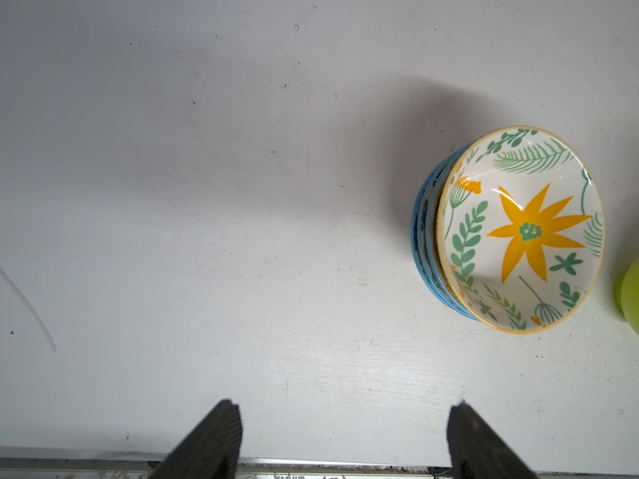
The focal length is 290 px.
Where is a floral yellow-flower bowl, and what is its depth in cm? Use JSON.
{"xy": [519, 224], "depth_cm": 22.7}
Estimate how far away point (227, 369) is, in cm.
24.0
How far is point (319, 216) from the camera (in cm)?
25.0
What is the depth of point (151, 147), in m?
0.225
